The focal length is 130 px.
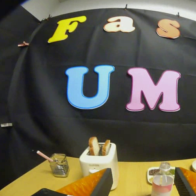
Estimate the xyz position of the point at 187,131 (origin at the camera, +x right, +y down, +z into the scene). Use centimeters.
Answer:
(57.5, 24.5, 66.3)

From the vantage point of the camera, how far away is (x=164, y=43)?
2.505 ft

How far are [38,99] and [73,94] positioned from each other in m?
0.271

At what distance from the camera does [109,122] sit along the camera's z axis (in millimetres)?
736

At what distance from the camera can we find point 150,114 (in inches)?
27.94

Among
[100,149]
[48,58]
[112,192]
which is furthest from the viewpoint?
[48,58]

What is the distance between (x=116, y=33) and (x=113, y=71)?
0.352 metres

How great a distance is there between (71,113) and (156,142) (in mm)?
565

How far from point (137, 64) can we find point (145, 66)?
0.054 metres

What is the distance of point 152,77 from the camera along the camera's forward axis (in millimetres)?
739

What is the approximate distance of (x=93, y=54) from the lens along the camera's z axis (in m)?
0.805

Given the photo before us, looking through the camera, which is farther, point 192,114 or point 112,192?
point 192,114

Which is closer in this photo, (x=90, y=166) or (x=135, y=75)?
(x=90, y=166)

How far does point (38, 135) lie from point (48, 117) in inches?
6.71

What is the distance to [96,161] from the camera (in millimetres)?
370

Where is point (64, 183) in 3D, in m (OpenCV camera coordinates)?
(-0.182, 0.377, 0.414)

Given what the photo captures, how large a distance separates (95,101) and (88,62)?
0.939 ft

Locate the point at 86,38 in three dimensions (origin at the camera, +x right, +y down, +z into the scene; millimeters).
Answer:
(-128, -477, 834)

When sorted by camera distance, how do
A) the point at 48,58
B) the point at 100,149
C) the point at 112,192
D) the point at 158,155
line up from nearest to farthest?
the point at 112,192
the point at 100,149
the point at 158,155
the point at 48,58

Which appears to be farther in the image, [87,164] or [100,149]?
[100,149]

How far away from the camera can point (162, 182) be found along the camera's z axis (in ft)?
0.735

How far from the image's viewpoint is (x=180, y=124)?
0.676 m

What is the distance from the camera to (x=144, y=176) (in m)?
0.417
